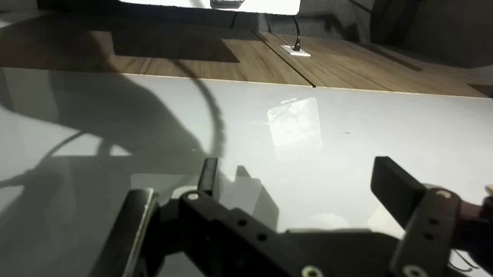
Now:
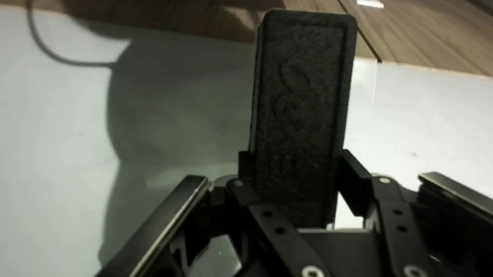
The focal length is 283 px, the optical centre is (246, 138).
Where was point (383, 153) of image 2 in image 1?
[327, 134]
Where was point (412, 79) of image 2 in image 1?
[338, 95]
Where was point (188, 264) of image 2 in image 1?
on the gripper
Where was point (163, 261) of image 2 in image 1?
on the gripper
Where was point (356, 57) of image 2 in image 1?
[296, 85]
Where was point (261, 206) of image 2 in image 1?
on the gripper
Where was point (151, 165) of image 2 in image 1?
[164, 151]
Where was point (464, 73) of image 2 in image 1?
[374, 90]
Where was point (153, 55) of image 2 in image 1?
[143, 90]
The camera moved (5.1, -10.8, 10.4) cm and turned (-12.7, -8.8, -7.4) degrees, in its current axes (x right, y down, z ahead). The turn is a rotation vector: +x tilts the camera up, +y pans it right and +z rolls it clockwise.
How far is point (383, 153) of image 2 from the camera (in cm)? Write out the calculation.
In image 1: (327, 134)
Lens distortion: small
Corrected for the turn = (327, 134) rotated by (12.7, 8.8, 7.4) degrees = (383, 82)
Shift in y = 82 − 153 = -71 px
Pixels from centre = 82 − 138 = -56 px
Depth = (focal length × move down − pixels from centre × move ahead) / shift = (283 × (-10.8) − (-56) × 10.4) / (-71) = (-3056.4 − (-582.4)) / (-71) = -2474 / (-71) = 34.8 cm
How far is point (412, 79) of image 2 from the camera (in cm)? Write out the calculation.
In image 1: (338, 95)
Lens distortion: small
Corrected for the turn = (338, 95) rotated by (12.7, 8.8, 7.4) degrees = (406, 39)
Shift in y = 39 − 79 = -40 px
Pixels from centre = 39 − 138 = -99 px
Depth = (focal length × move down − pixels from centre × move ahead) / shift = (283 × (-10.8) − (-99) × 10.4) / (-40) = (-3056.4 − (-1029.6)) / (-40) = -2026.8 / (-40) = 50.7 cm
